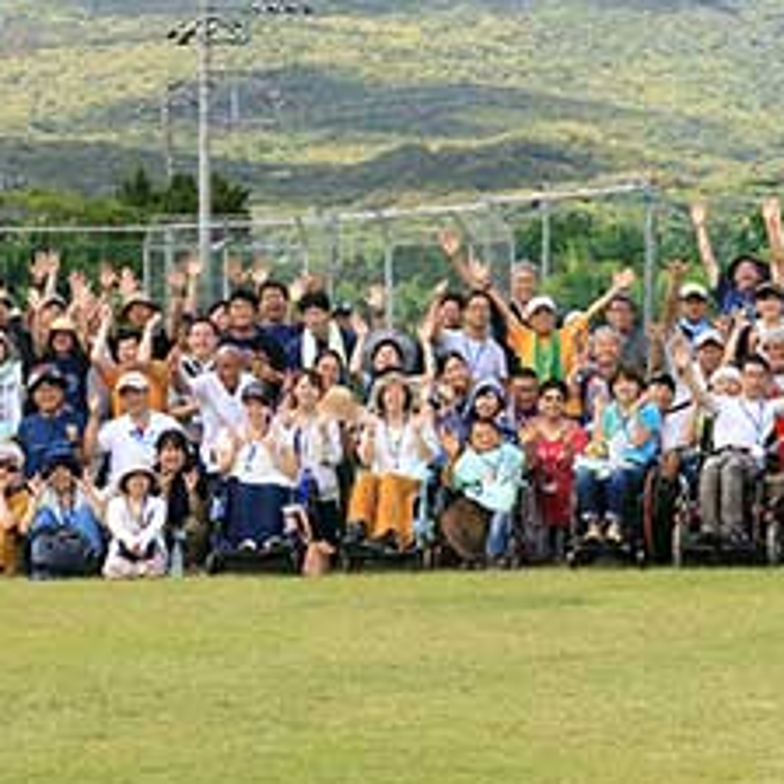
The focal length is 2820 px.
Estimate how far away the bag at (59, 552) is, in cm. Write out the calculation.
Edge pixels: (26, 552), (101, 552)
Actual span ≈ 40.2 cm
Span in the image = 101 - 26 = 75 px
Distance from the camera = focal length * actual span / span in the image = 2820 * 40.2 / 75 = 1511.5 cm
